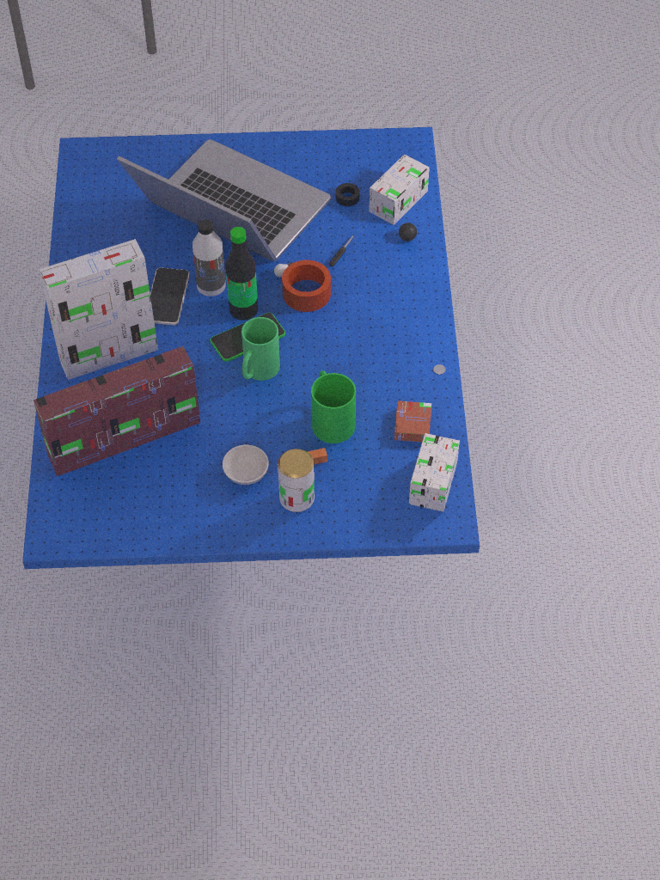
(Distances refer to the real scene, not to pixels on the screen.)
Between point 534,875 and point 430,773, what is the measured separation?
0.987 feet

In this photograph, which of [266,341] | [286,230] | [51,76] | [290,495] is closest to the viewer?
[290,495]

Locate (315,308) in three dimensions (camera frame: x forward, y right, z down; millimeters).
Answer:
(3222, -29, -274)

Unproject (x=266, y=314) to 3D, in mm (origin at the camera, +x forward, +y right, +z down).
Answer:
(3210, -131, -258)

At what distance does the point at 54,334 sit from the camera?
3.067m

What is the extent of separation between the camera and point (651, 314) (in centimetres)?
404.5

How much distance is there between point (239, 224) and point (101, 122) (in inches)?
57.77

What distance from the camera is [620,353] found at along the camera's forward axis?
13.019 ft

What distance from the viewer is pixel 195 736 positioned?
131.94 inches

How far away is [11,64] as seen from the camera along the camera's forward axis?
4.622m

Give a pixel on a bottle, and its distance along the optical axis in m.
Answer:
(241, 278), 3.107 m

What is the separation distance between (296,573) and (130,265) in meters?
0.957

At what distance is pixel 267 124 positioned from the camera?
446.7cm

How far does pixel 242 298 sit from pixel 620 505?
1.115 meters

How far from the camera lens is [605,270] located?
162.79 inches

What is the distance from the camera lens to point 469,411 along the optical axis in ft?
12.671

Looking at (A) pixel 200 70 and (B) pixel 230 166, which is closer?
(B) pixel 230 166

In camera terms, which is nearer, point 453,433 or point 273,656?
point 453,433
